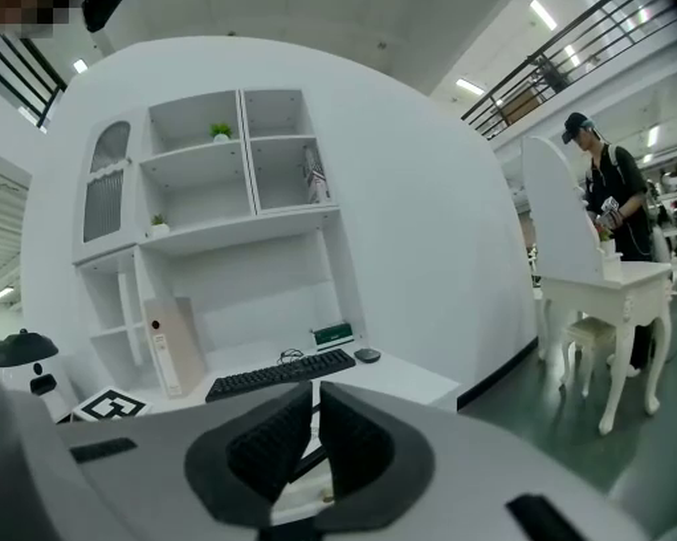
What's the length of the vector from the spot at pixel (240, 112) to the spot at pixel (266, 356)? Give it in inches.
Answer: Straight line: 39.7 in.
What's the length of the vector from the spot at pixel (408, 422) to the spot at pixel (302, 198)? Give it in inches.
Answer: Straight line: 37.2 in.
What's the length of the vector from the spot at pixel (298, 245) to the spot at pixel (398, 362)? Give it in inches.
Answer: Straight line: 25.1 in.
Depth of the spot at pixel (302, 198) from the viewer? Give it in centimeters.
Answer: Looks like 89.9 cm.
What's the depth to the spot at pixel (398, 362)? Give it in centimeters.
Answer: Approximately 51.7 cm.
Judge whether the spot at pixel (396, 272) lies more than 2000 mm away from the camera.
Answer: No.
